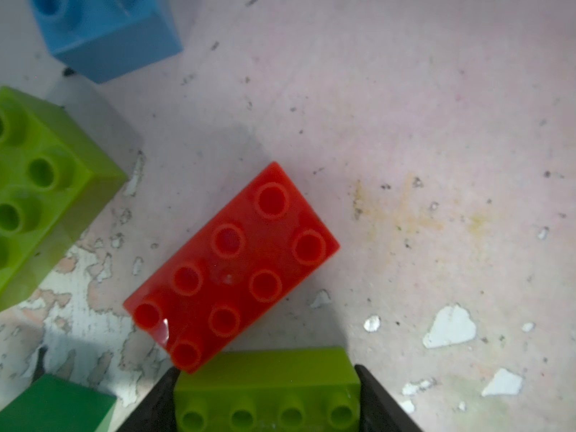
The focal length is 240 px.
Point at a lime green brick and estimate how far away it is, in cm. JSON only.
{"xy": [266, 396], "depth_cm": 7.7}
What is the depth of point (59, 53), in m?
0.063
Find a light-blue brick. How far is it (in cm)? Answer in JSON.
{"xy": [108, 33], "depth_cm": 6.2}
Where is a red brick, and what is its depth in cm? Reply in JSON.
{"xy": [232, 269], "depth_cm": 7.1}
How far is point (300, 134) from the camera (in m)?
0.083
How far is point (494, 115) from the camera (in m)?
0.082
